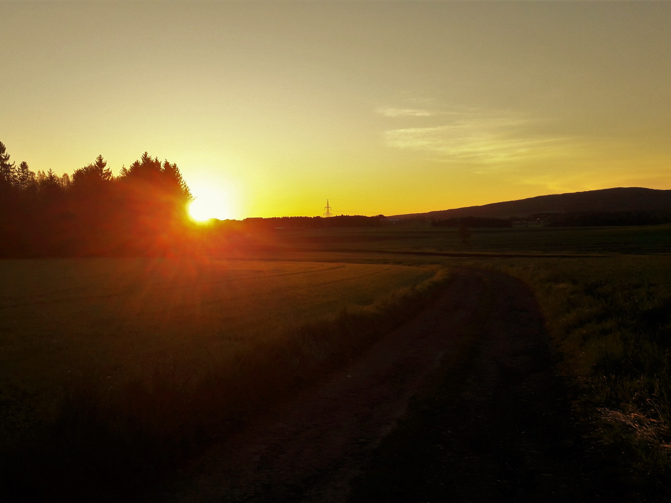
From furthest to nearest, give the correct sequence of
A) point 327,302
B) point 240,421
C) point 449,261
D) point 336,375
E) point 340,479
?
point 449,261 > point 327,302 > point 336,375 > point 240,421 > point 340,479

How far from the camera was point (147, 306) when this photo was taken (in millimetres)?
24713

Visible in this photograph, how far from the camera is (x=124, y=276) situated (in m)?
40.3

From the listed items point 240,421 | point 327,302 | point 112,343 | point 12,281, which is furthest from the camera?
point 12,281

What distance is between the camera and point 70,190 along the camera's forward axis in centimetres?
7758

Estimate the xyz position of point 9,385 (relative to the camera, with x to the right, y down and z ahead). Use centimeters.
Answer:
(-730, 300, 1061)

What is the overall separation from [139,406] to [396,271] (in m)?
41.9

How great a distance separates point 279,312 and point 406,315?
6396 millimetres

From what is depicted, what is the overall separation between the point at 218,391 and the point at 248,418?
0.72 m

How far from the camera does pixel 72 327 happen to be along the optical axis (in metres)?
18.4

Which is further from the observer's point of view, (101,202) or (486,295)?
(101,202)

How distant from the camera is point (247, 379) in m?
8.76

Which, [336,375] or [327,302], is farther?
[327,302]

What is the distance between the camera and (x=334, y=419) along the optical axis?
7.79 m

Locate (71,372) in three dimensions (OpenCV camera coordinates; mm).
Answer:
(-6594, 3016, 11844)

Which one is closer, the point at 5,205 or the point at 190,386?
the point at 190,386

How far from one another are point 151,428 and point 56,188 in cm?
8146

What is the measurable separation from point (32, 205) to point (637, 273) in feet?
254

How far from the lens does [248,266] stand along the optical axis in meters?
56.3

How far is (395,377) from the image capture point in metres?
10.4

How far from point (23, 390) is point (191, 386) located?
4876 mm

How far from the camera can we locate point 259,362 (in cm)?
953

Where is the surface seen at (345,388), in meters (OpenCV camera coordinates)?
(0.21, 2.77, 9.66)
